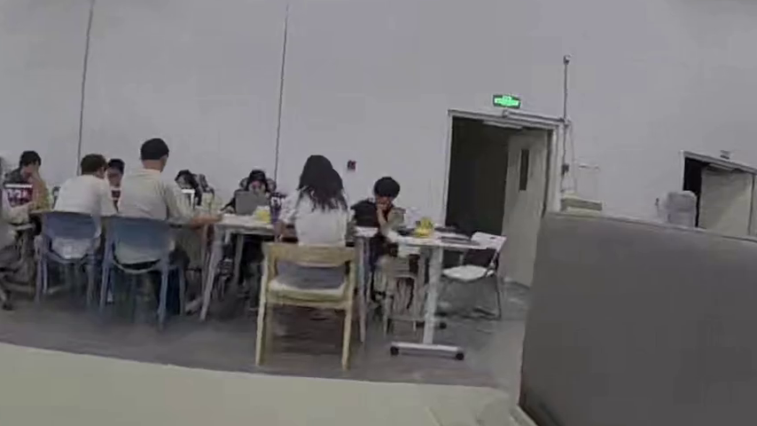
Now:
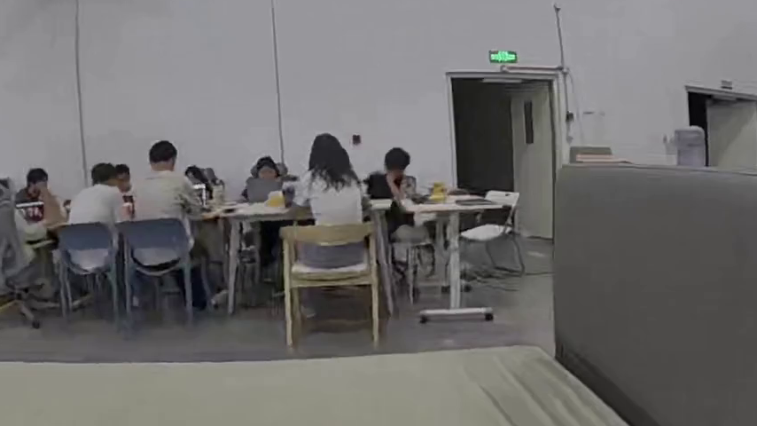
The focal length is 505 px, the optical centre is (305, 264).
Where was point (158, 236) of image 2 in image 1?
[140, 235]
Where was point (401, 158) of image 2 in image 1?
[391, 188]
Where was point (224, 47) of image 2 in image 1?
[233, 56]
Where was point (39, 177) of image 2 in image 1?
[32, 159]
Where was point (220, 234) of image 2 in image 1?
[202, 241]
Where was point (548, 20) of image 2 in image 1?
[555, 71]
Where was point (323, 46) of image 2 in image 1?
[330, 69]
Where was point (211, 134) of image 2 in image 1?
[206, 139]
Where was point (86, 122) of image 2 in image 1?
[86, 112]
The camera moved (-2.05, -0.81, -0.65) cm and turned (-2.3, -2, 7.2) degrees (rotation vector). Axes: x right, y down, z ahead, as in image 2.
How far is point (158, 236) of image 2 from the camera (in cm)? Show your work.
Same point in image 1: (140, 235)
Lens distortion: small
With the camera's turn undone = (140, 235) rotated by (2.3, 2, -7.2) degrees = (155, 235)
Shift in x = 155 - 158 = -3 px, too small to triangulate
Depth by eye ≈ 319.4 cm
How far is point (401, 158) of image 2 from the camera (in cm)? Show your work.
Same point in image 1: (391, 188)
Lens distortion: small
With the camera's turn undone = (391, 188) rotated by (2.3, 2, -7.2) degrees = (398, 155)
Shift in x = 398 - 401 = -3 px, too small to triangulate
Depth by eye ≈ 438.8 cm
